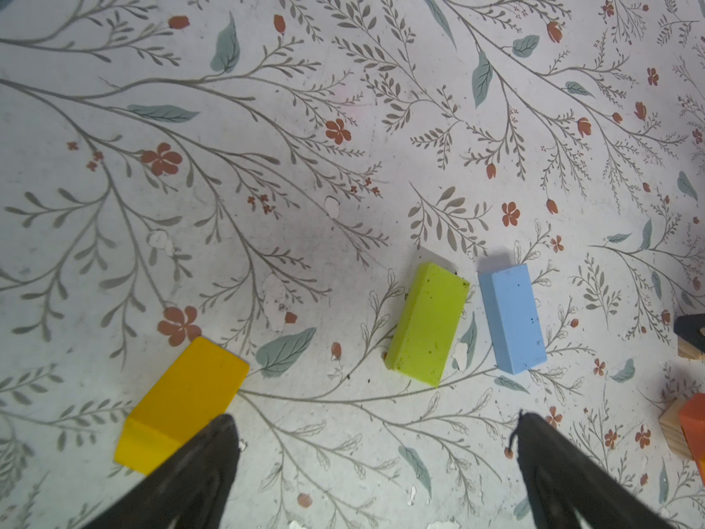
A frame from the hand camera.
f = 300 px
If the image were flipped only top to bottom, which side of the yellow block at (184, 398) would the light blue block at (512, 318) be on, right or left? right
A time-of-flight sensor at the camera times light round trips. Which gives the shorter round trip: the yellow block at (184, 398) or the light blue block at (512, 318)? the yellow block
If I poke the right side of the yellow block at (184, 398), as seen in the image, does it move closer to the green block at (427, 323)? no
To centre the light blue block at (512, 318) by trimming the frame, which side should I trim, right or left? left
If objects were handed over in order from the top of the image to the bottom, which of the light blue block at (512, 318) or the yellow block at (184, 398) would be handed over first? the light blue block
